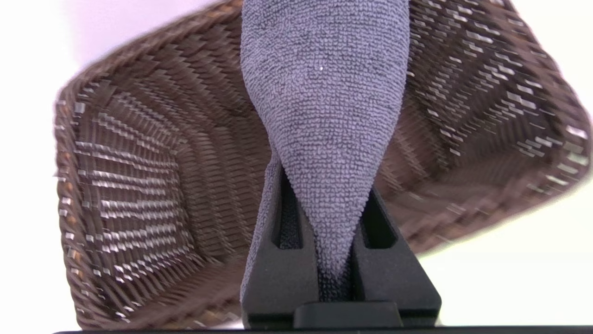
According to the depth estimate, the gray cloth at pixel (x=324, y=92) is 3.3 in from the camera.
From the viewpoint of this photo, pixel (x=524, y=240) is 8.5 in away.
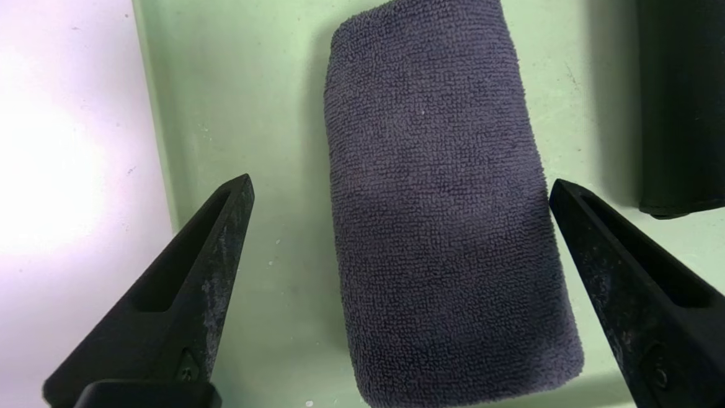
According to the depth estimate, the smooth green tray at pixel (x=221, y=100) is 6.2 in from the camera.
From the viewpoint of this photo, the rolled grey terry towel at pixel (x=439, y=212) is 4.5 in away.
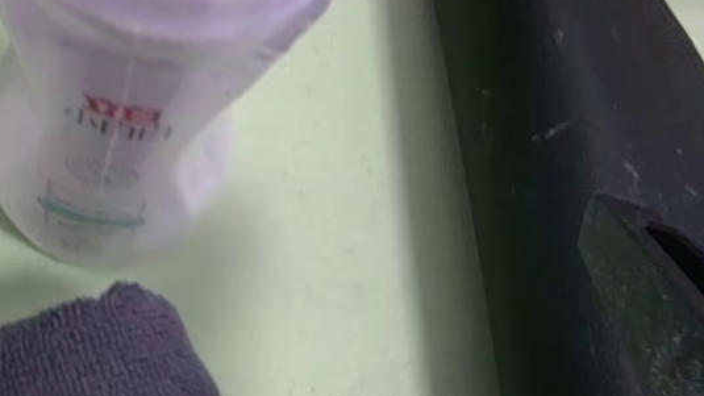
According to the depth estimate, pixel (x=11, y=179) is 6.1 in from the camera.
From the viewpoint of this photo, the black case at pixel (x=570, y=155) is 7.6 in away.
